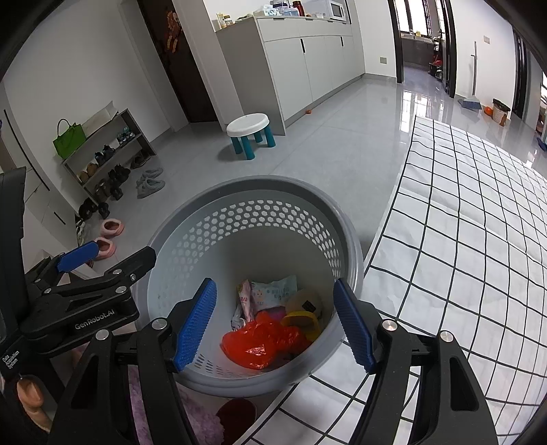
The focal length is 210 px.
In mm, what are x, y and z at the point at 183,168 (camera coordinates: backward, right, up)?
(-1368, -658, 466)

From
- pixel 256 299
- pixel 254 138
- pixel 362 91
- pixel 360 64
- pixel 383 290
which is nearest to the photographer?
pixel 383 290

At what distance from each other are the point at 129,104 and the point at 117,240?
4.968 feet

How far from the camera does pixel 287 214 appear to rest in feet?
0.990

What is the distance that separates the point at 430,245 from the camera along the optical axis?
0.595 feet

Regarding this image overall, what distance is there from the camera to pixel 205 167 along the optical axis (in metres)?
1.274

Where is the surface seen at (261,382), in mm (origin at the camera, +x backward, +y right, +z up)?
(-129, -10, -110)

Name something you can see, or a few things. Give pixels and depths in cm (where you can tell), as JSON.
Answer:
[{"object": "red plastic bag", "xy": [263, 339], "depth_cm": 28.4}, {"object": "wipes packet", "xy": [275, 291], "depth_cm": 40.9}, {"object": "checked tabletop", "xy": [479, 212]}, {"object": "grey perforated basket", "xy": [255, 187], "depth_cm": 28.7}]

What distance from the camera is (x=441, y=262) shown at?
0.167m

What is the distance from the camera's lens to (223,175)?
1.161 metres

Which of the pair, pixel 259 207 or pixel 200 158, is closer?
pixel 259 207

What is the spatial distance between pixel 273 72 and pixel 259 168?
615mm

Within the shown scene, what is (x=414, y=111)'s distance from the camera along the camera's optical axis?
131.2 cm

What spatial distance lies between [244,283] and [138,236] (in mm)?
956

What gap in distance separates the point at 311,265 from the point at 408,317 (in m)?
0.193

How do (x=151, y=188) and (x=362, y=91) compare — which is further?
(x=362, y=91)

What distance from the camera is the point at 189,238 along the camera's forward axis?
0.994ft

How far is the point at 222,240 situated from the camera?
1.131 feet
